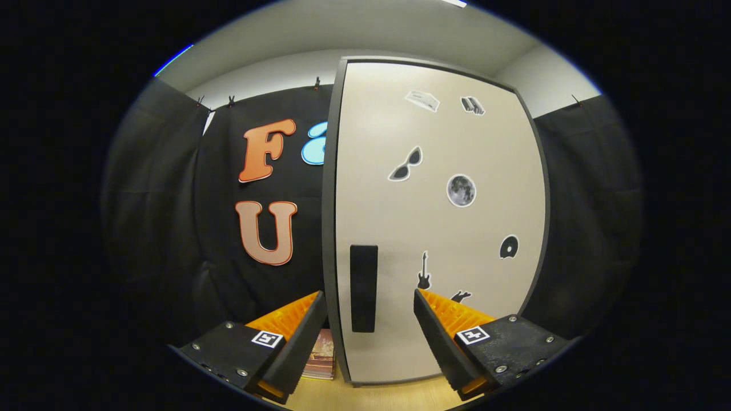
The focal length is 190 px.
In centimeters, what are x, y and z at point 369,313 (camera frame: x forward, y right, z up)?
(19.4, 0.3, -14.6)

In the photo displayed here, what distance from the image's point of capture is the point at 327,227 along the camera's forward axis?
8.74 inches

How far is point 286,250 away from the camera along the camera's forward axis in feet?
2.332

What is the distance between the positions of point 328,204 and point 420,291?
0.505 feet

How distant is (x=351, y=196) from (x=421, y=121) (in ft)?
0.520

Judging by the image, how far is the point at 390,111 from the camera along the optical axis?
0.225 meters

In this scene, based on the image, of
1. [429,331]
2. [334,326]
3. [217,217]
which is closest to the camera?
[429,331]

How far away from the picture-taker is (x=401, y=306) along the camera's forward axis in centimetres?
22.5

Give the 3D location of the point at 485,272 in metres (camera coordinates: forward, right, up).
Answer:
(0.223, 0.184, -0.109)

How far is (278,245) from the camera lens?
2.338 feet

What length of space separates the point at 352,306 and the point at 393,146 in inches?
9.28

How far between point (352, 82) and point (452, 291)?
40.0 centimetres

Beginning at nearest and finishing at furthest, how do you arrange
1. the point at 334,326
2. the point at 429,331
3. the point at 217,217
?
the point at 429,331, the point at 334,326, the point at 217,217

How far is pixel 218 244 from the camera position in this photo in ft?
2.202

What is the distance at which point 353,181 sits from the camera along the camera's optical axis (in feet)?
0.737

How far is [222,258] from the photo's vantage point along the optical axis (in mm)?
668

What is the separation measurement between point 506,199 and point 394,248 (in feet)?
0.640

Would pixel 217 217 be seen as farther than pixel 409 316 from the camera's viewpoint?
Yes

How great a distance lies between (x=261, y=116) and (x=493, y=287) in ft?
3.891

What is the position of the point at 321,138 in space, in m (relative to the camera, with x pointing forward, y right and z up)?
(0.759, -0.205, 0.370)

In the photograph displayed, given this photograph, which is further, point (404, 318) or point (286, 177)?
point (286, 177)

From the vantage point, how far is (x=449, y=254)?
225 millimetres

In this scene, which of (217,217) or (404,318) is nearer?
(404,318)
